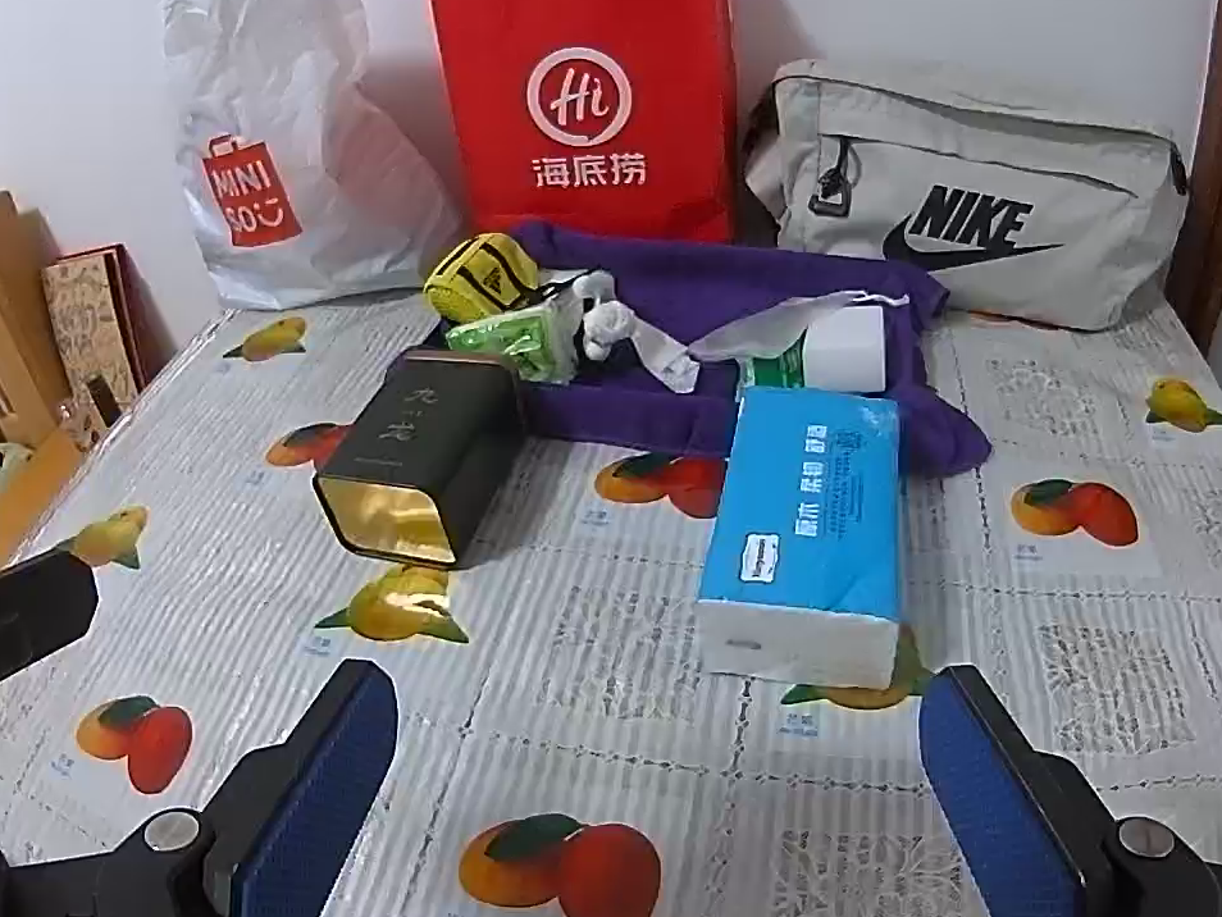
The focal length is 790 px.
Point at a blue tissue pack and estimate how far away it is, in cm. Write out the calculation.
Location: (803, 553)
Edge pixels: (713, 528), (898, 544)
Size in pixels = √((898 - 713)² + (544 - 528)²) = 186 px
Actual size ≈ 8.5 cm
Distance = focal length × actual size / size in pixels = 790 × 8.5 / 186 = 36.1 cm
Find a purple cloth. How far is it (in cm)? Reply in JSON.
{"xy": [682, 287], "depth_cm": 63.1}
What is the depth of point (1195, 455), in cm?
45.5
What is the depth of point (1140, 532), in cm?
40.7
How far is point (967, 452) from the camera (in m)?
0.456
